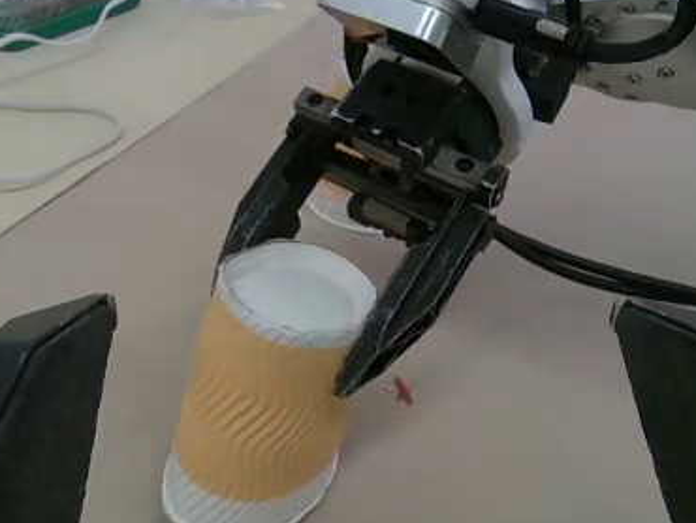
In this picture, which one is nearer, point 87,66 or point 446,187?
point 446,187

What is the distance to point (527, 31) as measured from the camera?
23.8cm

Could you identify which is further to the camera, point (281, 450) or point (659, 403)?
point (281, 450)

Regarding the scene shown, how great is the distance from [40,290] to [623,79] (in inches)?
11.14

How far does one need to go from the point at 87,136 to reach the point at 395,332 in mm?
315

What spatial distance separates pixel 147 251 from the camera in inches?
15.40

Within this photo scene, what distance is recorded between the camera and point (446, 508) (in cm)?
29.1

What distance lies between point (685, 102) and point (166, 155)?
0.295 metres

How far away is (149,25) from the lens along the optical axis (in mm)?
635

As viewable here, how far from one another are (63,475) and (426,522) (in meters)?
0.228

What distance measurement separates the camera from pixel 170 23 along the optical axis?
2.115 feet

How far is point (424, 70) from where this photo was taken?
26.4cm

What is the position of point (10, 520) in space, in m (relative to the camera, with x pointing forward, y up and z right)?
(0.065, -0.024, -0.031)

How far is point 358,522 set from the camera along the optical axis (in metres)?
0.280

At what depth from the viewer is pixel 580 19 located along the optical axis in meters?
0.279

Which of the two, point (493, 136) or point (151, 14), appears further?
point (151, 14)

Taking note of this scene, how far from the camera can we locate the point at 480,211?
25.6 centimetres

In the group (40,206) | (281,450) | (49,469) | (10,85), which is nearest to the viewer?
(49,469)

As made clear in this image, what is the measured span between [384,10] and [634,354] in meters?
0.157

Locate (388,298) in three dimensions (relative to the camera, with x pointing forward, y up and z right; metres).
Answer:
(0.242, -0.012, 0.013)

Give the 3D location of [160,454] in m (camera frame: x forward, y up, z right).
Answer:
(0.289, -0.076, -0.074)

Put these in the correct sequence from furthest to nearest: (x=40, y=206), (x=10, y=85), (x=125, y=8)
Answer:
1. (x=125, y=8)
2. (x=10, y=85)
3. (x=40, y=206)

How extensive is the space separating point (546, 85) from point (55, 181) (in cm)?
28.3
